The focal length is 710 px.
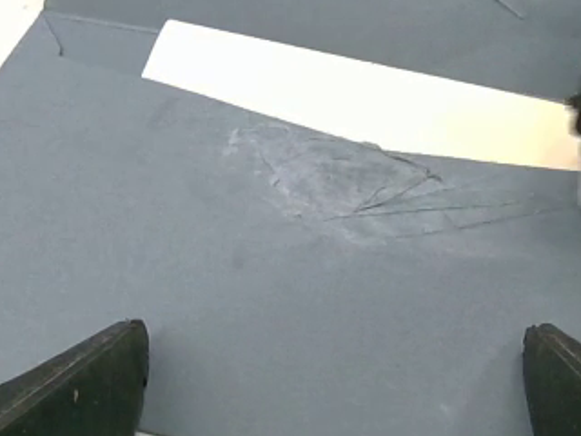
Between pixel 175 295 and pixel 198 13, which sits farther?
pixel 198 13

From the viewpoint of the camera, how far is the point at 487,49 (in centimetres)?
19.8

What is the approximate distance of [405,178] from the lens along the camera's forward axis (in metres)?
0.176

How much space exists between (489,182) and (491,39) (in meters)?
0.049

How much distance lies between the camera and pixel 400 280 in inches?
6.30

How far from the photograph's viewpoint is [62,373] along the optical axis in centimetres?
11.5

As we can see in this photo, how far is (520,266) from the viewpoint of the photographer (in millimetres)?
159

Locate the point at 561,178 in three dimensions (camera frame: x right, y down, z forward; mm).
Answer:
(68, -10, 172)

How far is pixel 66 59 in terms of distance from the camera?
0.210 m

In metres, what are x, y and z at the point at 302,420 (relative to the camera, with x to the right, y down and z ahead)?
(0.003, 0.042, 0.145)

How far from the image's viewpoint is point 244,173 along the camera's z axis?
18.2 cm

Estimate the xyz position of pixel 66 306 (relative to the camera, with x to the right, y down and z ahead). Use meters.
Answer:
(-0.050, 0.020, 0.165)

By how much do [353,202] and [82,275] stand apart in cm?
6.6

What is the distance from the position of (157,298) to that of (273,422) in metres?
0.040

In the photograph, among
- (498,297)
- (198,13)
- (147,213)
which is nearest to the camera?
(498,297)

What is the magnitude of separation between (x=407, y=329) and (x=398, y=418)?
0.066 ft

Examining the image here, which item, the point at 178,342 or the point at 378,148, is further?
the point at 378,148

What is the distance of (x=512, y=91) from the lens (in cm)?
19.0

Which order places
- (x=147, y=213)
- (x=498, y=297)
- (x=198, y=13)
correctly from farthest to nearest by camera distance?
(x=198, y=13), (x=147, y=213), (x=498, y=297)

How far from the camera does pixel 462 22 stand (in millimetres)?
200

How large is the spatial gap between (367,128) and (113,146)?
6.6 cm

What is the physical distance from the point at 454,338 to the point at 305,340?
0.032m

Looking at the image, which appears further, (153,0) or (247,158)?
(153,0)
